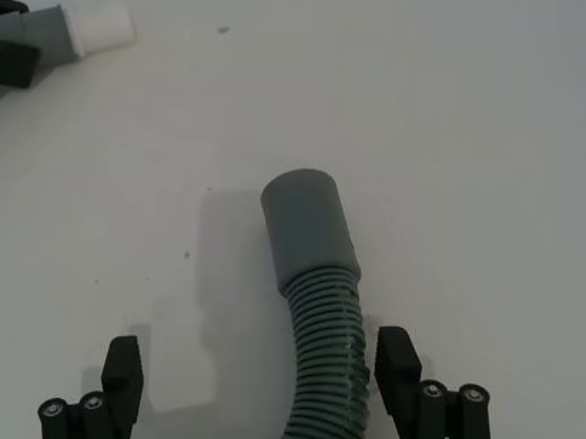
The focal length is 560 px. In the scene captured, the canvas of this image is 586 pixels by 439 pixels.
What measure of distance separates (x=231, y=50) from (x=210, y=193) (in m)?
0.081

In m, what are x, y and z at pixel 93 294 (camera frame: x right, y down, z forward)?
(-0.077, 0.029, 0.209)

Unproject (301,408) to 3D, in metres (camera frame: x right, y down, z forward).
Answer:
(0.002, 0.056, 0.166)

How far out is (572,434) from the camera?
0.636 feet

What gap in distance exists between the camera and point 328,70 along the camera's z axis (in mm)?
266

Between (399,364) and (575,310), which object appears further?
(575,310)

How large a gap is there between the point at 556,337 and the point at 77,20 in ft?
0.808

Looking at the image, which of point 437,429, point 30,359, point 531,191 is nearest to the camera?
point 437,429

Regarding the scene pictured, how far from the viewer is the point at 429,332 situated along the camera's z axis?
0.207 m

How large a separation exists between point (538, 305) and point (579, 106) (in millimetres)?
100

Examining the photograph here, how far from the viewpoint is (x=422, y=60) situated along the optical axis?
271 mm

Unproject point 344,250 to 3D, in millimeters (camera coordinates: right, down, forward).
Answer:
(16, 10, 187)

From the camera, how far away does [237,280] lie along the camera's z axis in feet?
0.705

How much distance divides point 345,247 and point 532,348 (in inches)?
3.14

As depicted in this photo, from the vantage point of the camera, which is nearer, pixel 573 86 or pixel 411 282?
pixel 411 282

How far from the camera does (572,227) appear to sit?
0.232m

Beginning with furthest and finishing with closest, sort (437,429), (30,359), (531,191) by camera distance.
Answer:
1. (531,191)
2. (30,359)
3. (437,429)

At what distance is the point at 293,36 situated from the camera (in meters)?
0.276

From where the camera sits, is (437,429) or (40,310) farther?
(40,310)

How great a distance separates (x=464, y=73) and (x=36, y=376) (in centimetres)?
22.4

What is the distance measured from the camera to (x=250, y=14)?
283 mm

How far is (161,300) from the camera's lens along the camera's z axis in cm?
21.0

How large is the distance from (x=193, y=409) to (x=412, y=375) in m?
0.078
